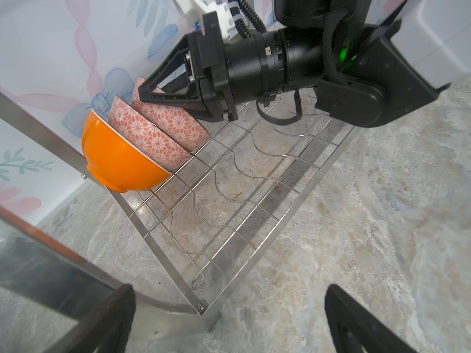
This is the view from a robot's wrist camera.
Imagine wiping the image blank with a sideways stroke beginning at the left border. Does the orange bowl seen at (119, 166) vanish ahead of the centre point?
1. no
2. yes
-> 2. yes
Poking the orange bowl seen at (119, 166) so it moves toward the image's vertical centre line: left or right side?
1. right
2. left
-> 2. left
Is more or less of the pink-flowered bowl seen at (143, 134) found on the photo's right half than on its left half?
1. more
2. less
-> 2. less
